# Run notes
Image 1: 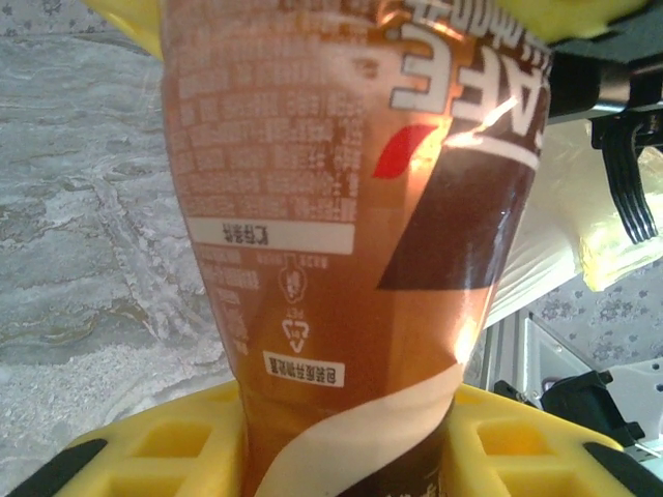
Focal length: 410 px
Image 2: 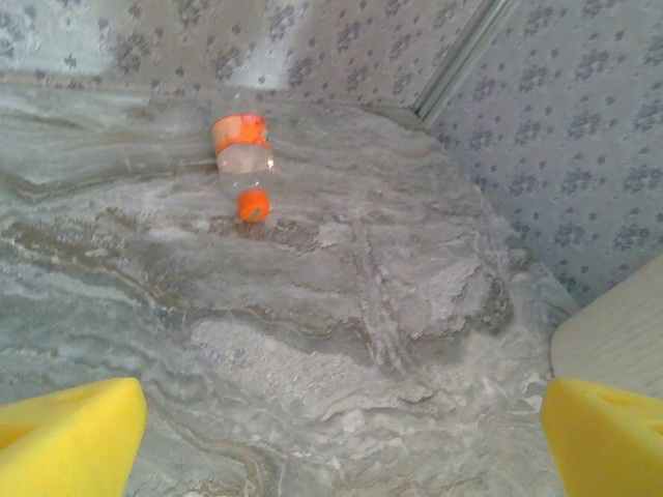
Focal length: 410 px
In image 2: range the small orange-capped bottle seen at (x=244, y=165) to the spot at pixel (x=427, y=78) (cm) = 50.8
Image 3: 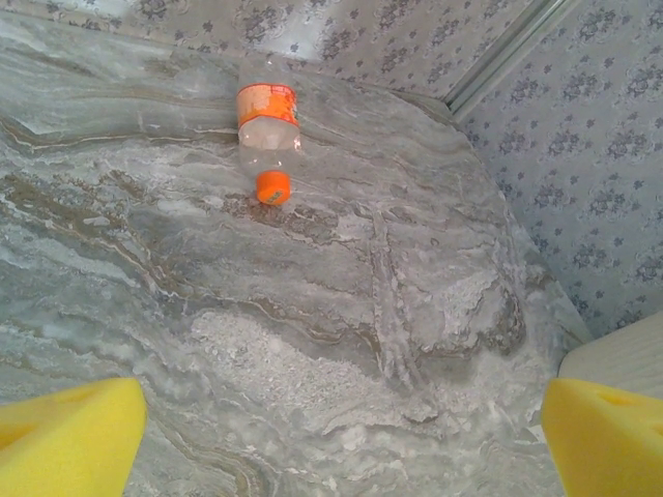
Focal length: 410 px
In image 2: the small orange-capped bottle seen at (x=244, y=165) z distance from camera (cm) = 40.3
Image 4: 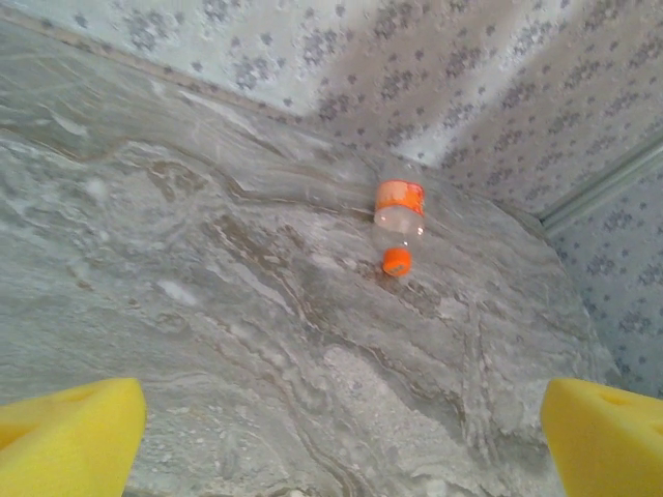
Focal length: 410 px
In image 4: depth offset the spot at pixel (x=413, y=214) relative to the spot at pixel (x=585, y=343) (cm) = -15.5
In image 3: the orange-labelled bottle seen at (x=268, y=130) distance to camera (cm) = 36.9
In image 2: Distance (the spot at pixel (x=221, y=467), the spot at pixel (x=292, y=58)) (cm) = 51.0
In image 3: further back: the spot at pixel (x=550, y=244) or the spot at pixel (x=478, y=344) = spot at pixel (x=550, y=244)
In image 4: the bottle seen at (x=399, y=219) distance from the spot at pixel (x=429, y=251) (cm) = 9.8
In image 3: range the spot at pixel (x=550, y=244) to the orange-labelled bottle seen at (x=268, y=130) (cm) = 53.6
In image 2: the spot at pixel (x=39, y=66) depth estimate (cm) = 41.3
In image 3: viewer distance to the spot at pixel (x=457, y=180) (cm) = 60.1
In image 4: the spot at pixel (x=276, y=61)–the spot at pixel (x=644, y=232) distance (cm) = 67.6
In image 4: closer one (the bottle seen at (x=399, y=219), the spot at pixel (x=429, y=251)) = bottle seen at (x=399, y=219)
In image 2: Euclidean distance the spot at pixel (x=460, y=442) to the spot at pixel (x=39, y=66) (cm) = 55.5
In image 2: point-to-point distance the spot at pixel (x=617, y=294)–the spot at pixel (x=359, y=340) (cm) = 31.8
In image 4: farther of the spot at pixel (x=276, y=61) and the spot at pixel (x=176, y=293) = spot at pixel (x=276, y=61)
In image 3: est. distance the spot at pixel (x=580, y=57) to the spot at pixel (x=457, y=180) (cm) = 27.5
